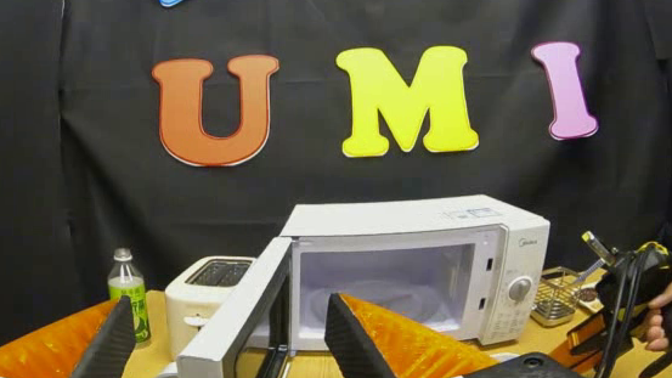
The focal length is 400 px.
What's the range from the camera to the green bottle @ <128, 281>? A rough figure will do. approximately 51 centimetres
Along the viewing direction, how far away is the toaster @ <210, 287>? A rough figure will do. approximately 50 centimetres
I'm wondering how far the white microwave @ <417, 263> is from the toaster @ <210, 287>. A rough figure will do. approximately 34 centimetres
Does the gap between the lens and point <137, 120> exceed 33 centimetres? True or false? true
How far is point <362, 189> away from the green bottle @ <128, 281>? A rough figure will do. approximately 55 centimetres
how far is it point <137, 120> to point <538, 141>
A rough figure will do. approximately 98 centimetres
